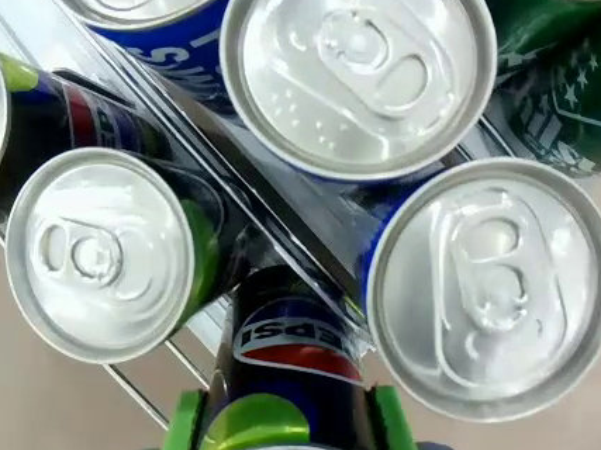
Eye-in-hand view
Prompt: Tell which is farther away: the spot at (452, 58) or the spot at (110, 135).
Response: The spot at (110, 135).

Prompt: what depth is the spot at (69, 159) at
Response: 11.2 cm.

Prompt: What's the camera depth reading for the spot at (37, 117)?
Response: 12.1 cm.

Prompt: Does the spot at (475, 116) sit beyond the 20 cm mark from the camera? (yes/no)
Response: No.

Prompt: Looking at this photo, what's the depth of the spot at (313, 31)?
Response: 9.1 cm.

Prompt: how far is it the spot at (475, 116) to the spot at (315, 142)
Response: 3.0 cm.

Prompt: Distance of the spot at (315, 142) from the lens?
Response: 9.3 cm.

